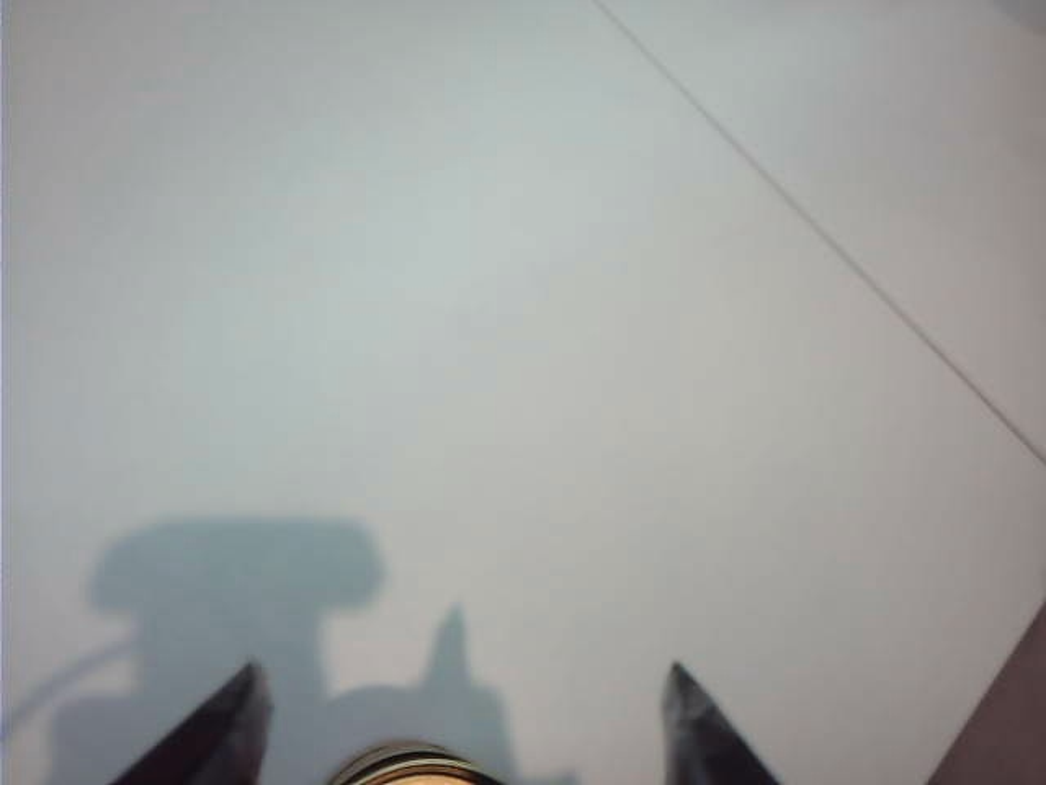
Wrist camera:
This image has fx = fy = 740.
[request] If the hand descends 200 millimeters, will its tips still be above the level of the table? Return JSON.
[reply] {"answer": false}
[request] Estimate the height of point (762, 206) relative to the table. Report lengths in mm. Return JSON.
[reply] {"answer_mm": 0}
